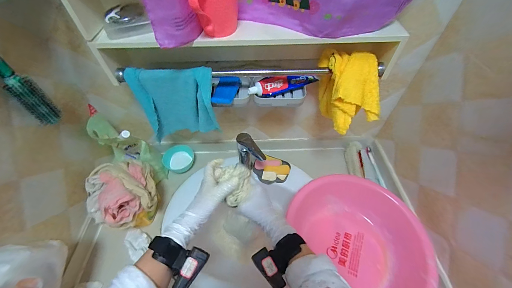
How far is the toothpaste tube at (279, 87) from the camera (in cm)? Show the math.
Endpoints: (248, 90), (318, 80)
Physical size ~ 17.0 cm
Apparent size = sqrt((318 - 248)**2 + (90 - 80)**2) = 71 px
Focal length ~ 220 px
Depth = focal length * physical size / apparent size = 220 * 17.0 / 71 = 52.7 cm
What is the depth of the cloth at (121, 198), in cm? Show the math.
Endpoints: (86, 192), (158, 193)
Physical size ~ 18.1 cm
Apparent size = sqrt((158 - 86)**2 + (193 - 192)**2) = 72 px
Depth = focal length * physical size / apparent size = 220 * 18.1 / 72 = 55.3 cm
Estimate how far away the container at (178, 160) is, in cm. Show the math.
Endpoints: (161, 159), (194, 159)
Physical size ~ 11.4 cm
Apparent size = 194 - 161 = 33 px
Depth = focal length * physical size / apparent size = 220 * 11.4 / 33 = 76.0 cm
